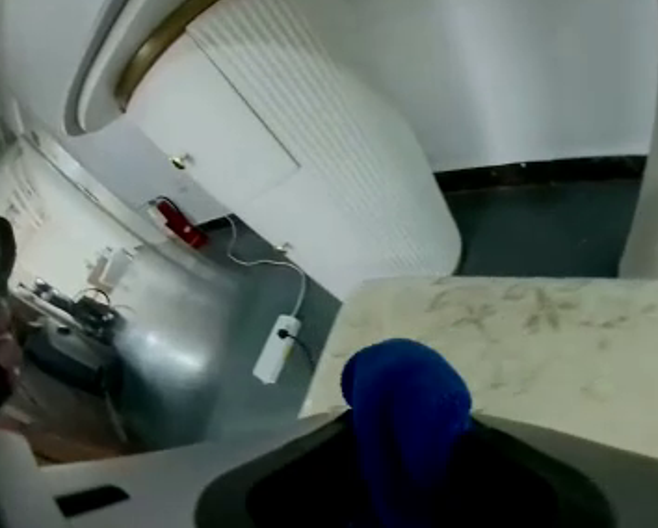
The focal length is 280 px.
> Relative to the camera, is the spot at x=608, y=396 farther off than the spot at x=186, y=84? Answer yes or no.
No.
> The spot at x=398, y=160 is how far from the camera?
Around 0.475 metres.
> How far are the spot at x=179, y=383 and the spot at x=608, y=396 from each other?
Around 1.528 metres.
